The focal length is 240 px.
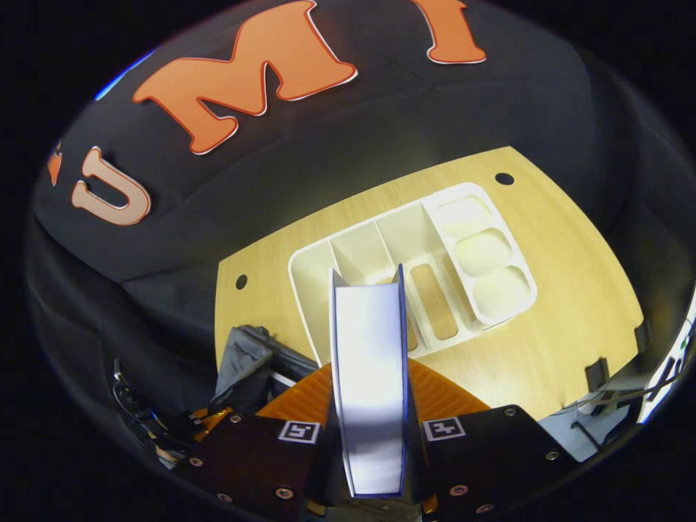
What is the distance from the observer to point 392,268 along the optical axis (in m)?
0.49

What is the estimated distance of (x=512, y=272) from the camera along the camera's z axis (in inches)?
10.34

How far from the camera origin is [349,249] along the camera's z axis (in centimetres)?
40.4

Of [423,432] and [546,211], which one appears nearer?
[423,432]

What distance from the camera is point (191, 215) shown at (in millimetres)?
522

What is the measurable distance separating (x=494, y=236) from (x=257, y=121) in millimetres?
468

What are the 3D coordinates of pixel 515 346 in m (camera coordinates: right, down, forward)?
(0.304, 0.179, 0.316)

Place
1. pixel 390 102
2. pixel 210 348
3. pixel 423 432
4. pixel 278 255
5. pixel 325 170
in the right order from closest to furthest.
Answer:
pixel 423 432 < pixel 390 102 < pixel 325 170 < pixel 278 255 < pixel 210 348

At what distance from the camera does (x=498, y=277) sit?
27.0 cm

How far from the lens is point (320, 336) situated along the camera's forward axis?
0.37 m

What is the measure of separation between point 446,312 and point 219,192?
598 millimetres

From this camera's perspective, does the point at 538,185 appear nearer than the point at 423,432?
No

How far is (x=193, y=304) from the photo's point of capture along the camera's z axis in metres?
0.81

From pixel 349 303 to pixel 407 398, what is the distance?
0.06 m

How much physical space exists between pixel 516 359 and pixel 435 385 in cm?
35.7

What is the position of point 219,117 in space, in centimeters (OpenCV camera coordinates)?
(-24.3, -30.0, 29.6)

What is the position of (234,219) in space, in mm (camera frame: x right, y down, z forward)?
(-330, -138, 606)

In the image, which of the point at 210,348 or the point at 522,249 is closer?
the point at 522,249

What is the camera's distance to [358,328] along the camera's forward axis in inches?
4.40

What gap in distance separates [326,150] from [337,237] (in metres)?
0.26

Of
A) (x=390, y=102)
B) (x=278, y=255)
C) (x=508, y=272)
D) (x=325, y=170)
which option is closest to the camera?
(x=508, y=272)

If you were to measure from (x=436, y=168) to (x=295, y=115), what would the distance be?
0.43 meters

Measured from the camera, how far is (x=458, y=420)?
6.0 centimetres
